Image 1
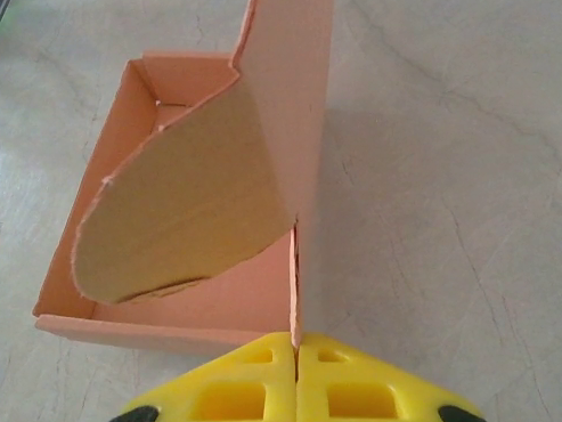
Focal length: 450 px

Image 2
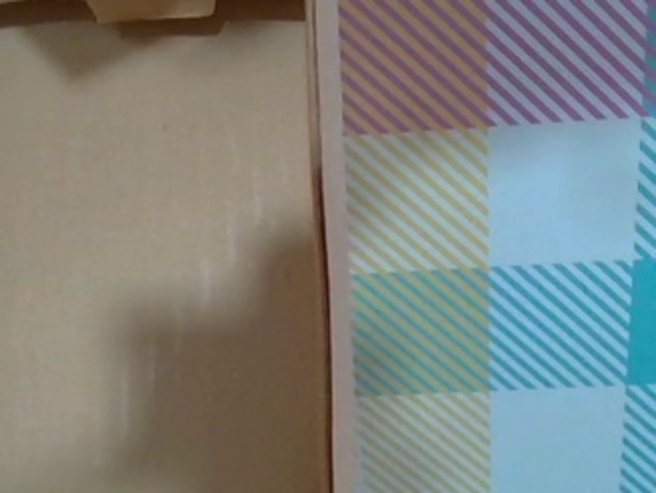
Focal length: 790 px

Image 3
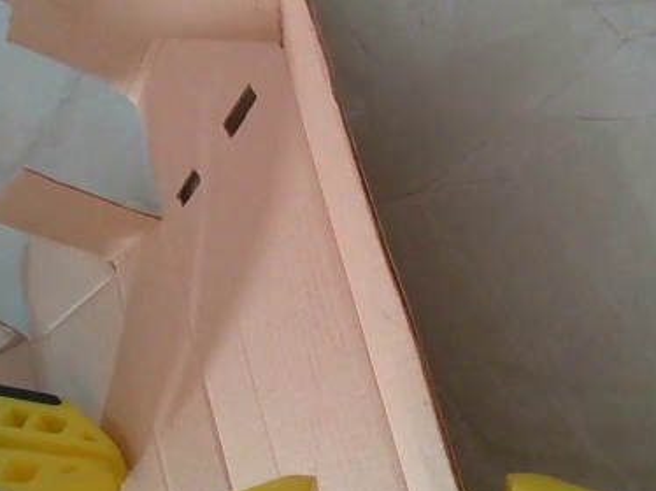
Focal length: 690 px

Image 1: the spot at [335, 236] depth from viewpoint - 23 centimetres.
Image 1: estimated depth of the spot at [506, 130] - 23 centimetres.
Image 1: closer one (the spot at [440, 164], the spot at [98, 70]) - The spot at [440, 164].
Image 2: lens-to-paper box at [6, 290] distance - 12 centimetres.
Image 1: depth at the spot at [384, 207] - 23 centimetres.
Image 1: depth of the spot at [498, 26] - 26 centimetres.
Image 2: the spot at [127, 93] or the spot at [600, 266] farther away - The spot at [600, 266].
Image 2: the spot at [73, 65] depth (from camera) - 12 centimetres.
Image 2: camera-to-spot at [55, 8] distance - 12 centimetres.
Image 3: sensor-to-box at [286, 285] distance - 17 centimetres.
